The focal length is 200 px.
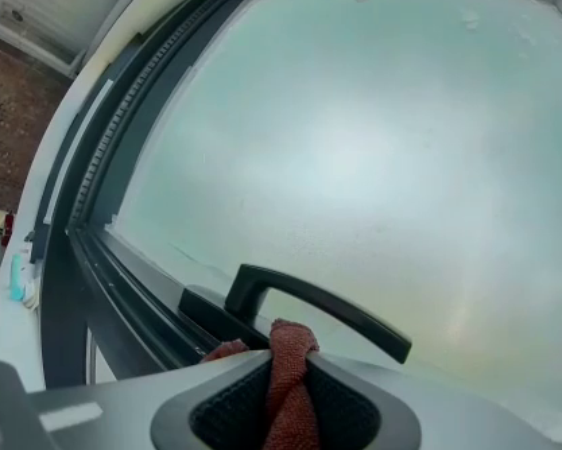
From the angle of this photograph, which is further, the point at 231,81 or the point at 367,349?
the point at 231,81

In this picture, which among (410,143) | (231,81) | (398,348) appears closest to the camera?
(398,348)

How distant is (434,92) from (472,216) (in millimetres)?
131

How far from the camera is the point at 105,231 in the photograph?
0.33 meters

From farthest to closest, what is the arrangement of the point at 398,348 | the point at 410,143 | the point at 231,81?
the point at 231,81 > the point at 410,143 > the point at 398,348

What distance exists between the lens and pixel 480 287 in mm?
101

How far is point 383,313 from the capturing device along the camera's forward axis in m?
0.13

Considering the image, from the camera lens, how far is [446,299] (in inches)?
4.34

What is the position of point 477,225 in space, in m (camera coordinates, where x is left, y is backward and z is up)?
(-0.143, -0.114, 0.004)

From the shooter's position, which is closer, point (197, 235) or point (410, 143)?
point (410, 143)

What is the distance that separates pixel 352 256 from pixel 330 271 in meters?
0.02

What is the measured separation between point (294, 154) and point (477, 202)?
0.542 ft

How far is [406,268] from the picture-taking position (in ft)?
0.42

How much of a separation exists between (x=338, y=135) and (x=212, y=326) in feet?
0.65

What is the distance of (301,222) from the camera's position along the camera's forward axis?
0.17m

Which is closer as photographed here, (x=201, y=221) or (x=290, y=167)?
(x=290, y=167)

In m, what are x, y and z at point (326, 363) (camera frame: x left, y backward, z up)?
(-0.021, -0.081, -0.065)

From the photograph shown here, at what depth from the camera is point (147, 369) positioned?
0.10m

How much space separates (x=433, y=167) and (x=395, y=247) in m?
0.07

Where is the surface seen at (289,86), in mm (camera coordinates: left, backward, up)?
(-8, -238, 175)

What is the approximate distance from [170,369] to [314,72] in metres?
0.33

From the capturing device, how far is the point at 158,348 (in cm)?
11.5

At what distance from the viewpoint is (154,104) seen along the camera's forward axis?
14.59 inches
